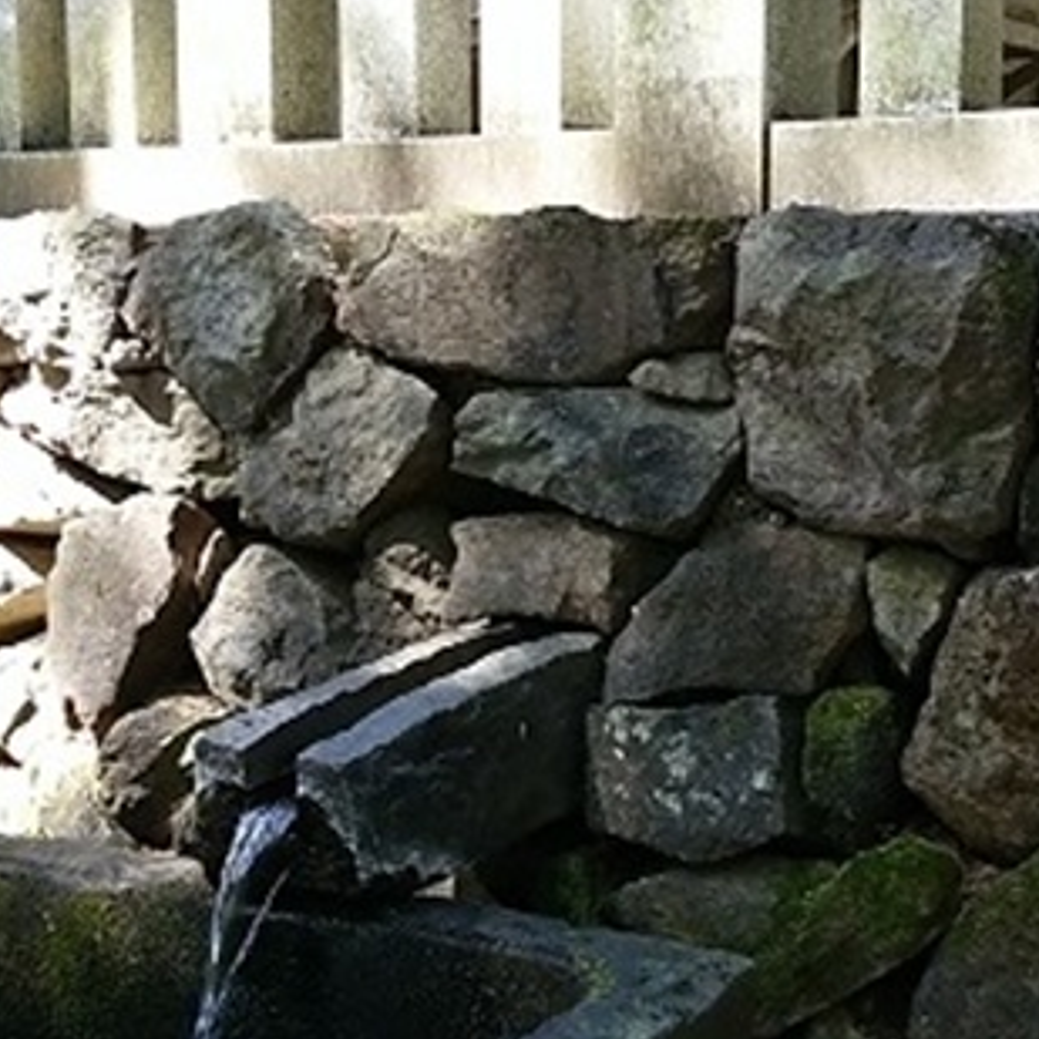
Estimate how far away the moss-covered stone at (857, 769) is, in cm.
257.6
